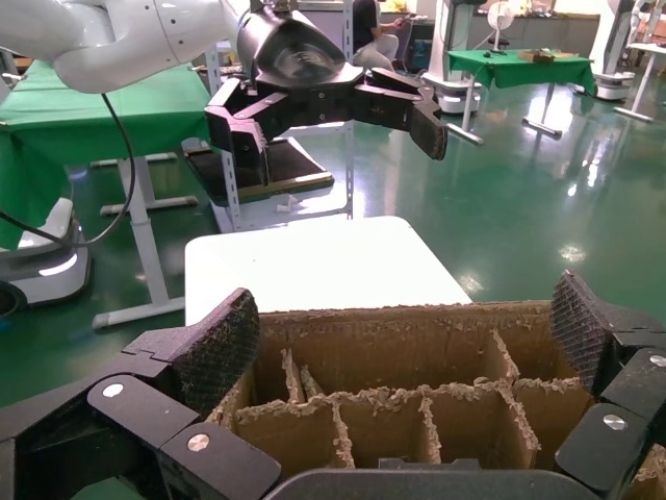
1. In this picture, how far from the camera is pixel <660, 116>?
Around 4.31 meters.
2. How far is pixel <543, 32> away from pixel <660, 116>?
Around 2.38 meters.
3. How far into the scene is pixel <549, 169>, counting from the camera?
Around 3.23 meters.
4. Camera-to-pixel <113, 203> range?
Around 2.63 meters.
